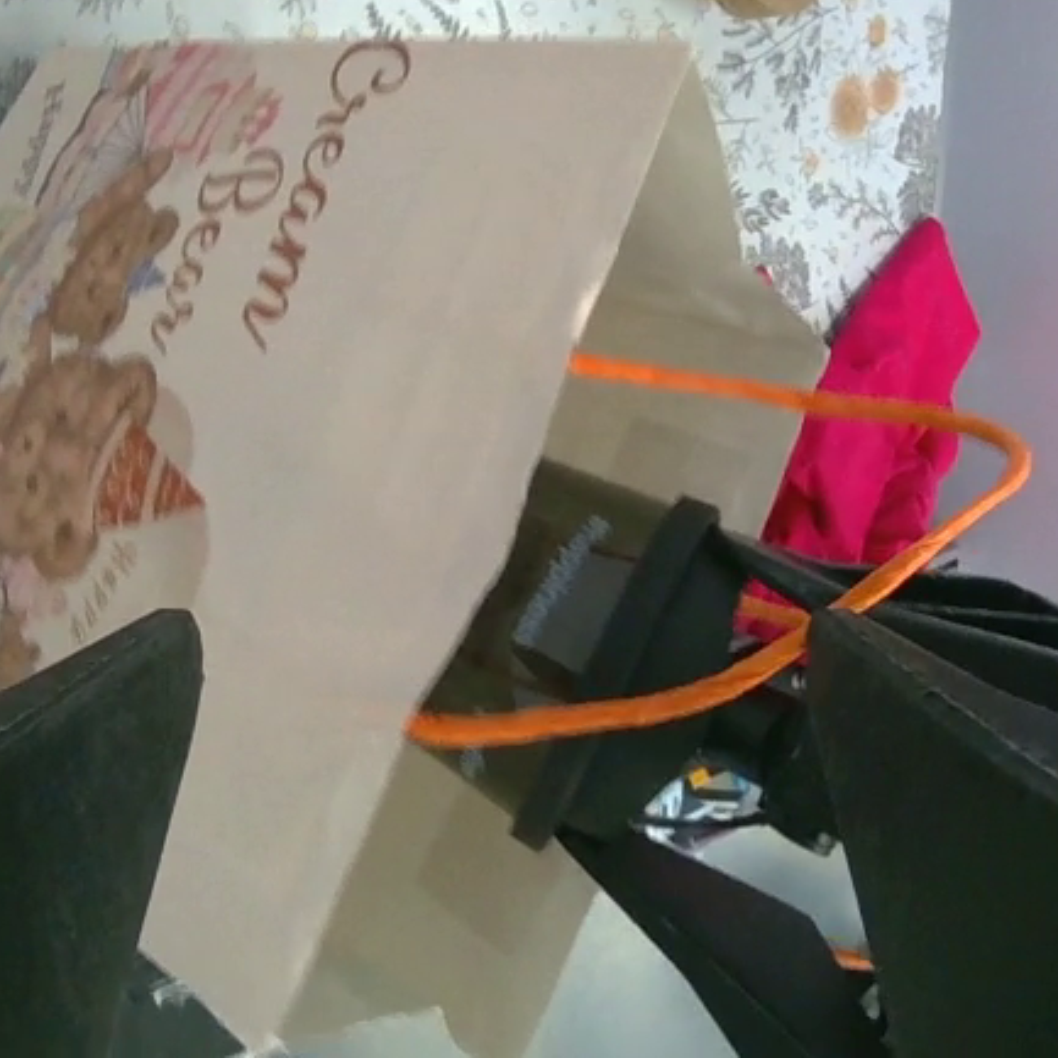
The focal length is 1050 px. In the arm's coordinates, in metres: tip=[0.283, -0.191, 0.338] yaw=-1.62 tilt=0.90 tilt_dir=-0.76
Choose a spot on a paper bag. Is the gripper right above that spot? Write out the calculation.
Paper bag: pixel (204, 397)
Going straight down, the gripper lands at: (196, 478)
Offset right in the image ~ 0.008 m
Offset up in the image ~ 0.016 m
Image right, in the arm's axes = (cos(yaw), sin(yaw)) = (cos(-1.62), sin(-1.62)) = (-0.049, -0.999)
Image up, in the arm's axes = (-sin(yaw), cos(yaw)) = (0.999, -0.049)
Move = offset right * image right + offset up * image up = 0.008 * (-0.049, -0.999) + 0.016 * (0.999, -0.049) = (0.016, -0.009) m
Target = tip + move = (0.283, -0.191) + (0.016, -0.009) = (0.299, -0.200) m
Length of the move = sqrt(0.016**2 + (-0.009)**2) = 0.018 m
Lined up (within 0.02 m)? 0.018 < 0.02, so yes
